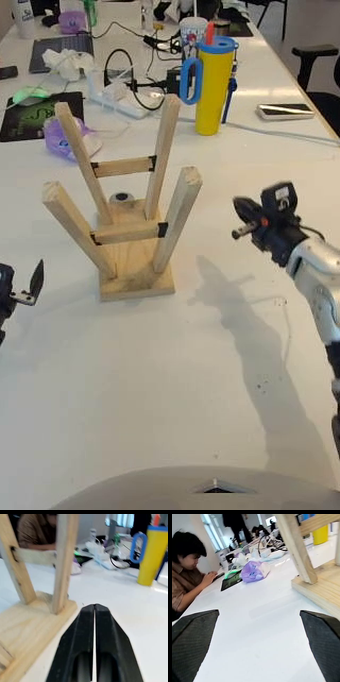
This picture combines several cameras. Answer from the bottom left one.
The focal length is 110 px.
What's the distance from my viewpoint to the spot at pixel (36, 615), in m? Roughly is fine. 0.25 meters
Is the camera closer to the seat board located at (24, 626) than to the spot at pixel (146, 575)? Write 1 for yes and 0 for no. 1
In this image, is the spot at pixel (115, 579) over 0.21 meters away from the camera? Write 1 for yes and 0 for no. 1
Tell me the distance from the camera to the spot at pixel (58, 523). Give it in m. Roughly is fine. 0.16 meters
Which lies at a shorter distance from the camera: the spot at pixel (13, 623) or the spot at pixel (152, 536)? the spot at pixel (13, 623)
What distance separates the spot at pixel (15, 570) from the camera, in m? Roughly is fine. 0.24 meters
